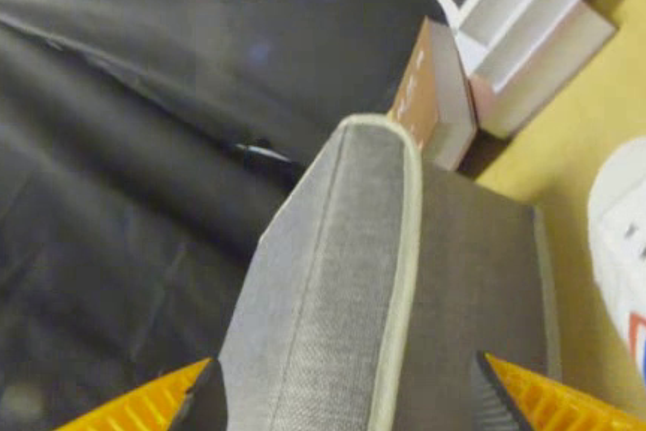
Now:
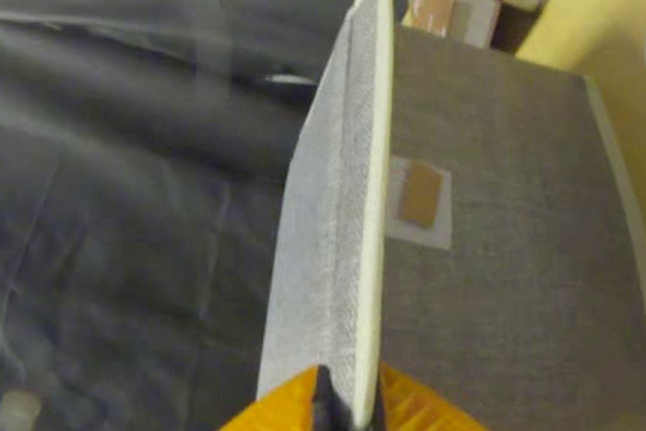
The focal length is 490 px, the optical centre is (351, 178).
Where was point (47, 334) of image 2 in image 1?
out of view
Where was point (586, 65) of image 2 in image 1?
[539, 199]
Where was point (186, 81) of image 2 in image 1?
[165, 131]
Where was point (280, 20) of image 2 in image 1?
[269, 93]
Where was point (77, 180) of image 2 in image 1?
[40, 201]
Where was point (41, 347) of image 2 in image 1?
out of view
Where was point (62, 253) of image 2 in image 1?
[9, 267]
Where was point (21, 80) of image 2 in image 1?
[11, 89]
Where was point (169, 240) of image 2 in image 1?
[115, 277]
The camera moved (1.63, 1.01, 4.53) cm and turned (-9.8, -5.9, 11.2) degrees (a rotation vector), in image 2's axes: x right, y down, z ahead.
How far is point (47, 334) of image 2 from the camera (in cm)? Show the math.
In image 1: out of view, so can't triangulate
Depth ≈ 71.5 cm
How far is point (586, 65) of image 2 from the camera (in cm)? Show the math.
In image 1: (539, 199)
Lens distortion: too large to triangulate
Depth ≈ 31.2 cm
